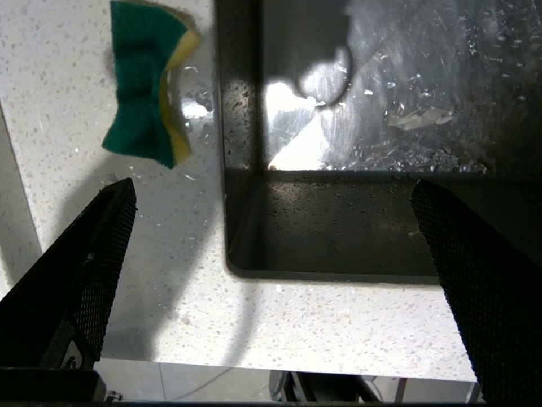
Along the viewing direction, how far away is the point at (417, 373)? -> Looks like 32.7 cm.
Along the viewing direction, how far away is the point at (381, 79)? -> Looks like 43.4 cm.
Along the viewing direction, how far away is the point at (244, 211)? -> Looks like 37.3 cm.
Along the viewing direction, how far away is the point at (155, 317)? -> Looks like 31.3 cm.
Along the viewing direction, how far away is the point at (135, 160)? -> Looks like 25.6 cm.
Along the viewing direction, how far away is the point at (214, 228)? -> Looks like 27.7 cm.
